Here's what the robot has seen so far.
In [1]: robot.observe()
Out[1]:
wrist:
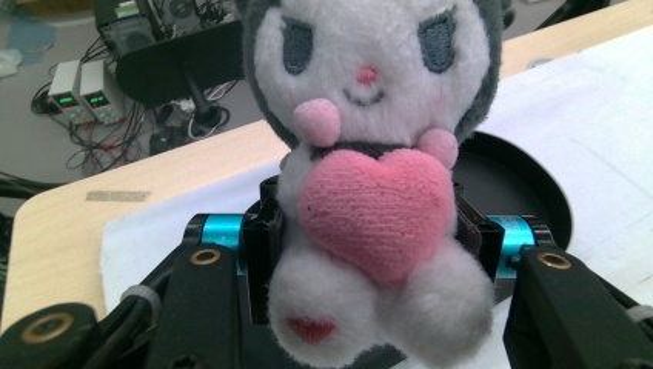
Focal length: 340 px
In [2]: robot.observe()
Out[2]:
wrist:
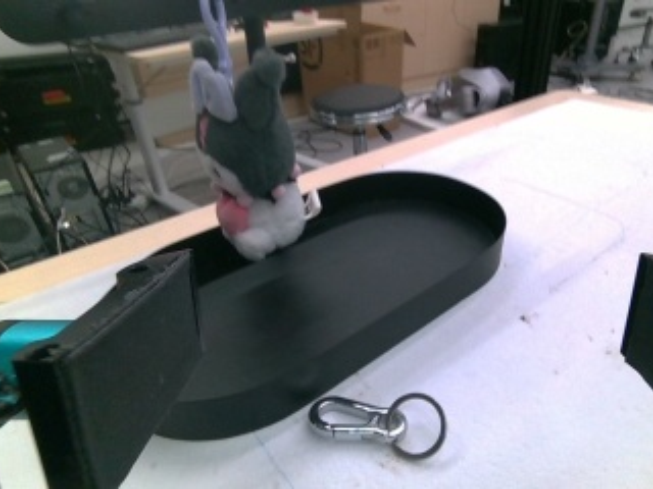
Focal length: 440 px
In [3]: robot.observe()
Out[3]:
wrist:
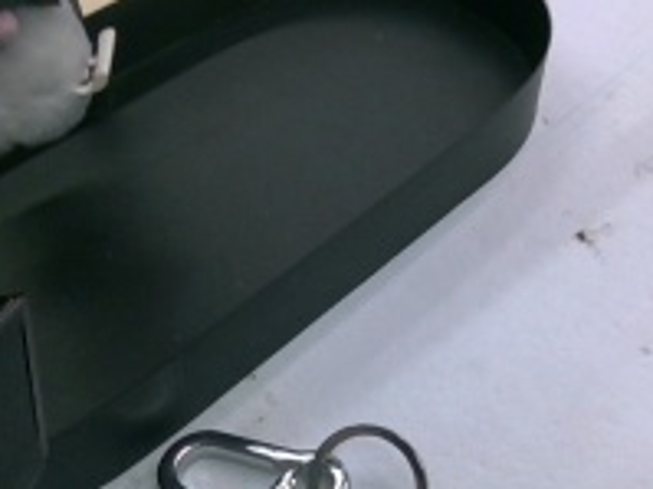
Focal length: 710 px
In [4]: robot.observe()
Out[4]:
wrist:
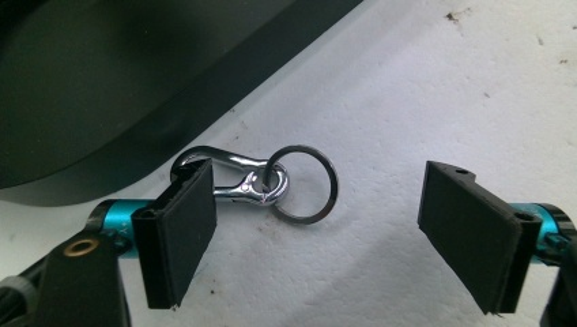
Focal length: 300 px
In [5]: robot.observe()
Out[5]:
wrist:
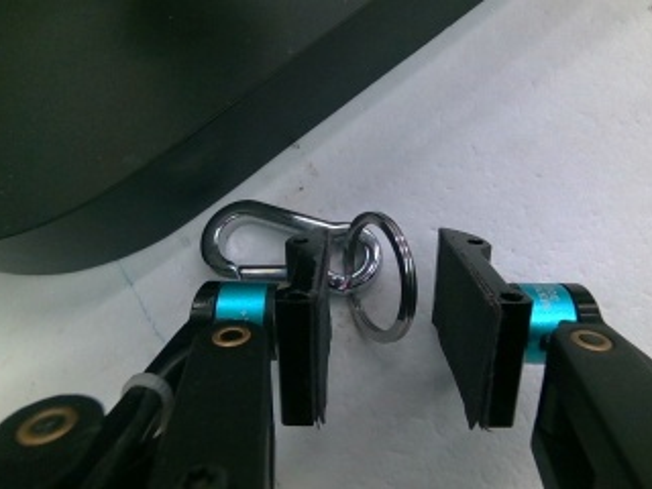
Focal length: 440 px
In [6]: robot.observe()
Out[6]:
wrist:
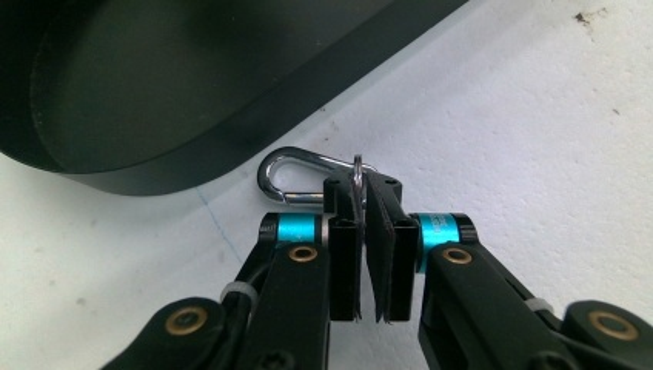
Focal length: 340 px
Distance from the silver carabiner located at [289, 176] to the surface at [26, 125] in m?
0.124 m
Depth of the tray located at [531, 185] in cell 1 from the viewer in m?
0.306 m
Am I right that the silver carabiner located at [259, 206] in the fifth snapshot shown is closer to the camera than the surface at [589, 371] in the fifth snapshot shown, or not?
no
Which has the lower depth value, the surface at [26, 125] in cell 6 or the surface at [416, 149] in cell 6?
the surface at [416, 149] in cell 6
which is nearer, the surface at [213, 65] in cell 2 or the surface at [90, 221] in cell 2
the surface at [213, 65] in cell 2
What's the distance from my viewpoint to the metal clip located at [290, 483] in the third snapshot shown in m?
0.172 m
